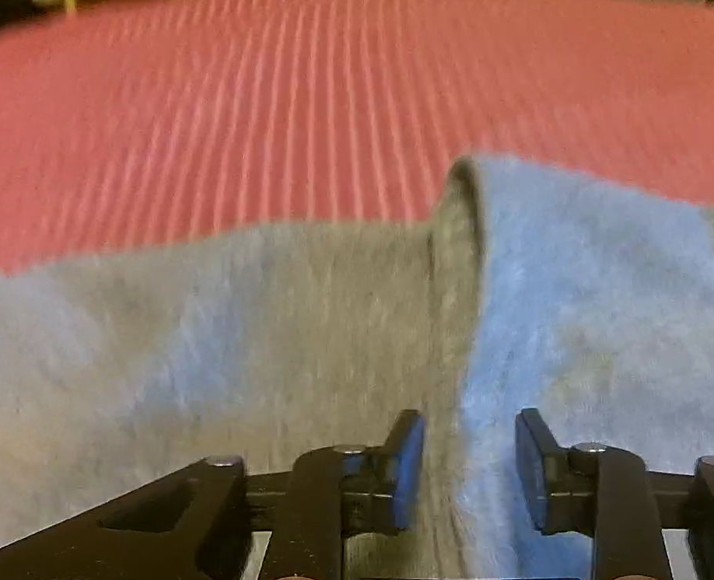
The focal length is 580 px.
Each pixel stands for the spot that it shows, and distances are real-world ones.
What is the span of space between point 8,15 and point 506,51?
1718 millimetres

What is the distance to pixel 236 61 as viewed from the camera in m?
0.43

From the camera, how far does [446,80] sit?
0.39 m

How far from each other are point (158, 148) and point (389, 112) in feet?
0.51

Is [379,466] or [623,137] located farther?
[623,137]

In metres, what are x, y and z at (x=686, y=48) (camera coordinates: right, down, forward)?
(0.280, -0.216, 0.420)

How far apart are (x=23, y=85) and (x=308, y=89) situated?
30.1cm

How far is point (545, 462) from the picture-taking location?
0.10 m

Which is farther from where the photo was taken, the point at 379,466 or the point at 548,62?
the point at 548,62

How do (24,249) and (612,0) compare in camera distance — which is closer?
(24,249)

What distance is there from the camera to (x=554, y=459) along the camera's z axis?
4.05 inches

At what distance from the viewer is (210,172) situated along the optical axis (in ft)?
1.12

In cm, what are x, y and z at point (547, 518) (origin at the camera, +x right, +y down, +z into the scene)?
(3.3, 4.2, 9.5)

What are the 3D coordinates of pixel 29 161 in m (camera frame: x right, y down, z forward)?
(-0.250, -0.093, 0.380)

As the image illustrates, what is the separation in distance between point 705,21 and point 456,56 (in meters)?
0.29

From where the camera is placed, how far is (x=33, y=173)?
14.51 inches

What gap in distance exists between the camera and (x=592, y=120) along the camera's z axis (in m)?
0.35

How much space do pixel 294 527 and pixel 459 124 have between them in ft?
1.04

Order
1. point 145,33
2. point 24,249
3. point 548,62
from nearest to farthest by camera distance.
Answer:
point 24,249 → point 548,62 → point 145,33

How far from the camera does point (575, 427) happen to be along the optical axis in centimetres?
15.3

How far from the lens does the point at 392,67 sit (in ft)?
1.34

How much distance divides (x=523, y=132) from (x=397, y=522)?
30.1 cm

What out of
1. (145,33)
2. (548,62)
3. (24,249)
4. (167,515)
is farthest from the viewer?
(145,33)
